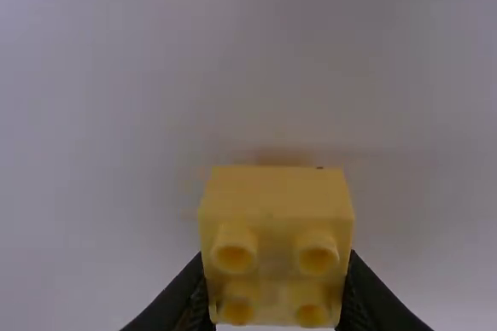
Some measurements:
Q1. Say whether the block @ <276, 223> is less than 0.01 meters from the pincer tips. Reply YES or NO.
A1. NO

